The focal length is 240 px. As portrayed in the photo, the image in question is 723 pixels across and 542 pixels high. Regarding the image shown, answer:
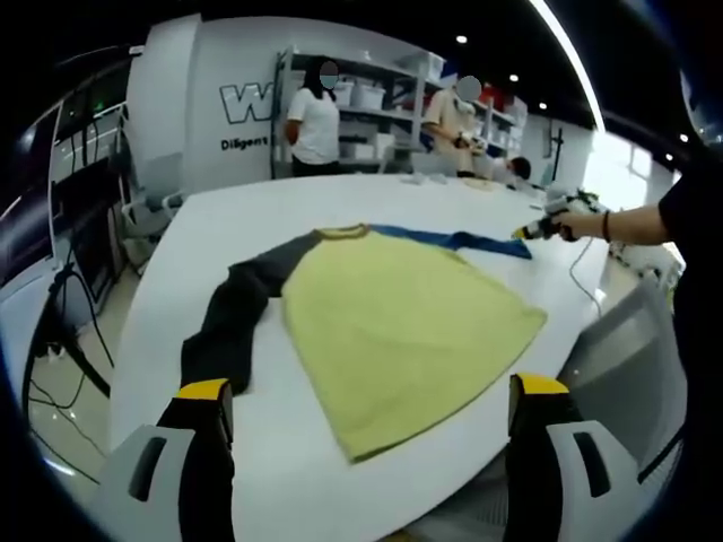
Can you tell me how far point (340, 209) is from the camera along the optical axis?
0.684 meters

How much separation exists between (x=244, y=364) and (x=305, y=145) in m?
1.583

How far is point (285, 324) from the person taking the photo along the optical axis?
0.289 meters

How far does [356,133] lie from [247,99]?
1416mm

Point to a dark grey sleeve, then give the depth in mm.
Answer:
[232,316], 263 mm

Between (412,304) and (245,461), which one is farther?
(412,304)

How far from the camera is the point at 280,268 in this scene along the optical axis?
1.241ft

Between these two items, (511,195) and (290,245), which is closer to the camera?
(290,245)

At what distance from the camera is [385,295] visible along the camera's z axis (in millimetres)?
354

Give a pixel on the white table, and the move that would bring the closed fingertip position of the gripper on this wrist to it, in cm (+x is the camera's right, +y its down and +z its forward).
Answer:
(170, 260), offset (-41.7, -7.4, 26.2)

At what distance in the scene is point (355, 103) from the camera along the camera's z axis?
6.434 feet

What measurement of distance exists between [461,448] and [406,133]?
3.546 metres

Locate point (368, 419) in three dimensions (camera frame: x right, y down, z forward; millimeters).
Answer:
(2, 137, 192)

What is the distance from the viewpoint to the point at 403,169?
79.64 inches

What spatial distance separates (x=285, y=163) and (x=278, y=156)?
4.15 inches

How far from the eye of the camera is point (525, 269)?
0.474m

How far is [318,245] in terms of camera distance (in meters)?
0.469

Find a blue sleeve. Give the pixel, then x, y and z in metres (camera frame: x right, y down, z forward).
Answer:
[452,239], at (0.197, -0.072, 0.526)

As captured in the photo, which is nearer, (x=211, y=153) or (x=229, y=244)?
(x=229, y=244)

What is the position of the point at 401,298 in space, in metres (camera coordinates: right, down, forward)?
(0.051, 0.040, 0.349)
